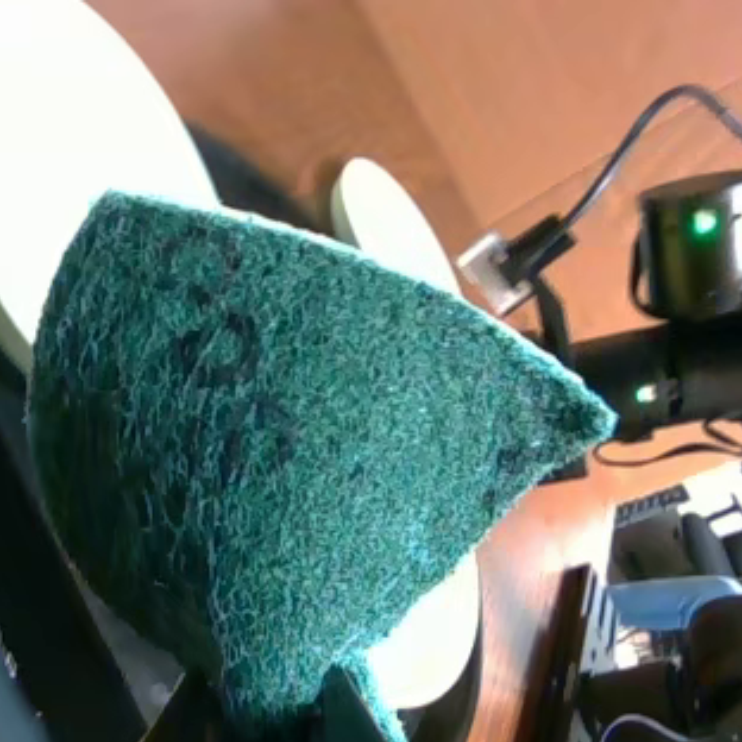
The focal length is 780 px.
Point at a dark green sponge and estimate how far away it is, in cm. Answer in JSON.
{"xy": [298, 424], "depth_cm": 8.4}
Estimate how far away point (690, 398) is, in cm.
40.0
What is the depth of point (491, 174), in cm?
97.9
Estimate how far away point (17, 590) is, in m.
0.23
